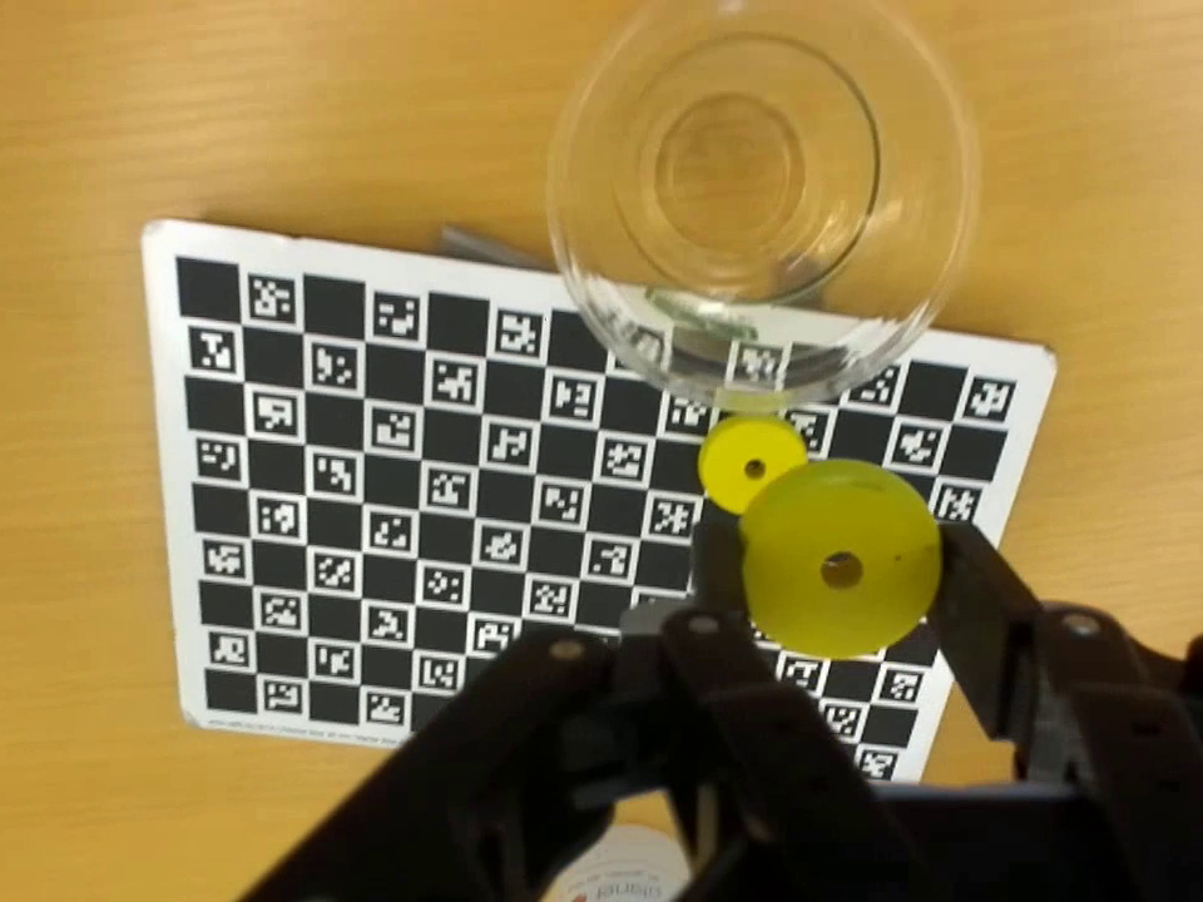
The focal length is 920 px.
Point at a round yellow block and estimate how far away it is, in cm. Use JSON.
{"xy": [856, 601], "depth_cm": 16.3}
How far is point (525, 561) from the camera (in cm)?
33.7
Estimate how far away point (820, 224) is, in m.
0.31
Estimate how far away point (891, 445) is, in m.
0.32
